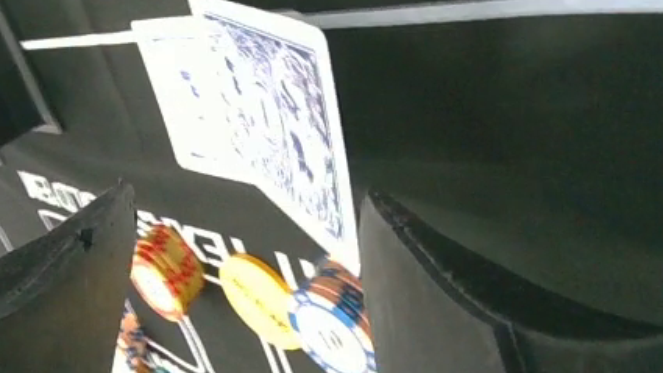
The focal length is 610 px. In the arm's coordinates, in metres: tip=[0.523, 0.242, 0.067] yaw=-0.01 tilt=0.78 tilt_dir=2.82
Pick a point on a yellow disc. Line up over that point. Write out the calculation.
Yellow disc: pixel (258, 292)
Where the gripper would land: (353, 120)
Offset right in the image: about -0.036 m
Offset up in the image: about -0.110 m
Image right, in the arm's axes = (cos(yaw), sin(yaw)) = (cos(-0.01), sin(-0.01)) = (1.000, -0.010)
Image up, in the arm's axes = (-sin(yaw), cos(yaw)) = (0.010, 1.000)
Move = offset right * image right + offset up * image up = -0.036 * (1.000, -0.010) + (-0.110) * (0.010, 1.000) = (-0.037, -0.110) m
New position = tip + move = (0.523, 0.242) + (-0.037, -0.110) = (0.486, 0.132) m
Distance to move = sqrt((-0.037)^2 + (-0.110)^2) = 0.116 m
Lined up already (within 0.02 m)? 0.116 >= 0.02, so no
